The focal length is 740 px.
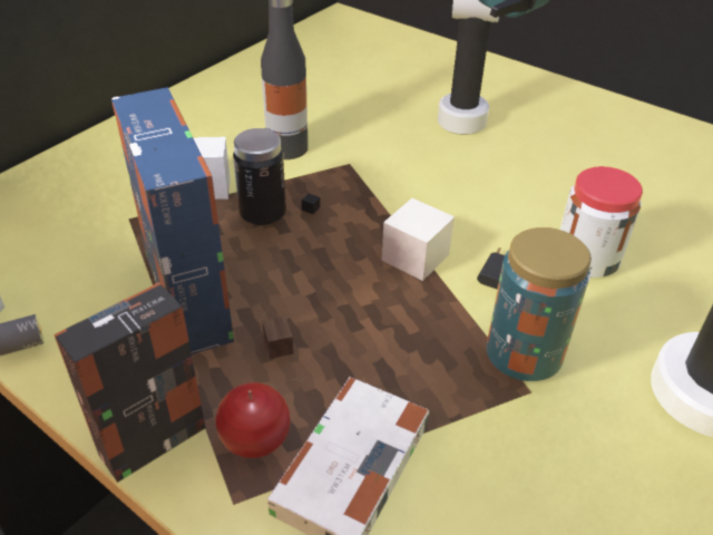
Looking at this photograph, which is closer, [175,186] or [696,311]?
[175,186]

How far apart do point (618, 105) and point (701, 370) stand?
0.59 m

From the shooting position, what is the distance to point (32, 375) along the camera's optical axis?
29.43 inches

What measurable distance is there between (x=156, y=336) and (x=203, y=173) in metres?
0.15

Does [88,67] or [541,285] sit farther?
[88,67]

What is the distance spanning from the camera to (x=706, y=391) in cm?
70.9

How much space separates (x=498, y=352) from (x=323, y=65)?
69.5 centimetres

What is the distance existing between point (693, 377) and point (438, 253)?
29.6 centimetres

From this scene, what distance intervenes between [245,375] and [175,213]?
0.638 feet

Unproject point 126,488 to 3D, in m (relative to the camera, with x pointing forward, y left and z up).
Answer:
(0.655, 0.206, -0.198)

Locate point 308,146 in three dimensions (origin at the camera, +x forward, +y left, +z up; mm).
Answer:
(1064, 70, 174)

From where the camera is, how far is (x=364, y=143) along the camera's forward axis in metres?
1.08

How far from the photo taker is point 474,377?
2.493 ft

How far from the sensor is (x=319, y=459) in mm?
652

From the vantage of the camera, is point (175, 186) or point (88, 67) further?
point (88, 67)

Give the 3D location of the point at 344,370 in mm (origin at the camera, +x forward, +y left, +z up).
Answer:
(762, 12, -106)

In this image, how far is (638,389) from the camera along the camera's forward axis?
0.75 m

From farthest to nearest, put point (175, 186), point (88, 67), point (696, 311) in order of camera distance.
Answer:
point (88, 67), point (696, 311), point (175, 186)

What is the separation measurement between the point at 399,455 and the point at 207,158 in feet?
1.53

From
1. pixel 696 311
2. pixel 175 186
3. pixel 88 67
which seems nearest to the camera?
pixel 175 186

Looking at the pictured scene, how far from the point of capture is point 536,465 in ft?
2.25

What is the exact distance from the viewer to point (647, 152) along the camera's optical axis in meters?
1.07

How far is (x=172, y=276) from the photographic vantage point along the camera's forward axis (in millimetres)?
695
